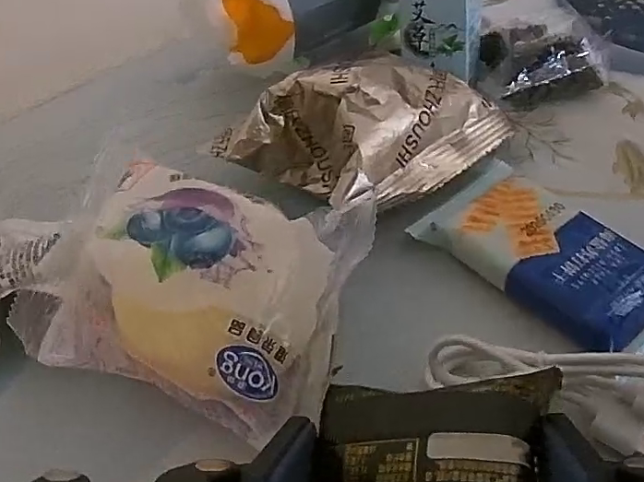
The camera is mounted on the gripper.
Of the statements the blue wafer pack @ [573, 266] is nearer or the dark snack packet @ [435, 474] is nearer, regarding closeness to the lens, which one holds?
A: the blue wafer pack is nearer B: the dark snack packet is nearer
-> B
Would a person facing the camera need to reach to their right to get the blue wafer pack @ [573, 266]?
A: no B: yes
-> A
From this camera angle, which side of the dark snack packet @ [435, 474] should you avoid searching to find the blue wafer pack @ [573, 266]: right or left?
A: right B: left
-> B
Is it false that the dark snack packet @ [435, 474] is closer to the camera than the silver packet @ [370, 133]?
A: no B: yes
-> A
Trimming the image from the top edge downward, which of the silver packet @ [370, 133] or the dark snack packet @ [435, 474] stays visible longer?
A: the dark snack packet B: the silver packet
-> A
